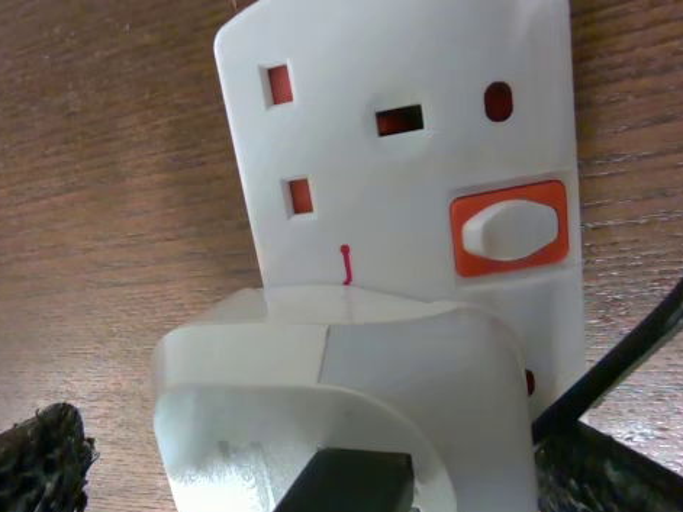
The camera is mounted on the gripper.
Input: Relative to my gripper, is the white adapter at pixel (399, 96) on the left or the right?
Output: right
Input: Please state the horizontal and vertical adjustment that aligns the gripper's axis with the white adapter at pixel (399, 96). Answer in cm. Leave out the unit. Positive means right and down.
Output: [1.6, -6.3]
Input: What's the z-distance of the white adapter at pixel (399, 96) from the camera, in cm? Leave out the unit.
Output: 8.5
